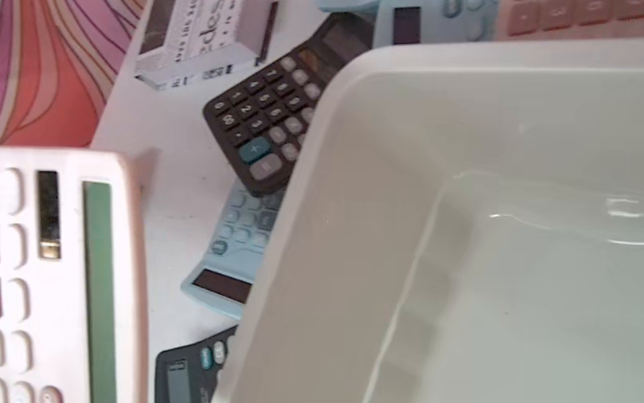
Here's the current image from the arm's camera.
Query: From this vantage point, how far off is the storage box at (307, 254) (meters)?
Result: It's about 0.260 m away.
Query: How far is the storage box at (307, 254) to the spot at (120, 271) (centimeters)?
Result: Roughly 10.1 cm.
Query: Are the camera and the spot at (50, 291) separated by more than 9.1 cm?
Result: Yes
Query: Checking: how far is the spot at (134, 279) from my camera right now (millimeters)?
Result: 183 mm, roughly.
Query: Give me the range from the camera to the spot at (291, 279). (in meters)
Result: About 0.256 m from the camera.
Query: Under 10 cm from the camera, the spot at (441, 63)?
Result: No
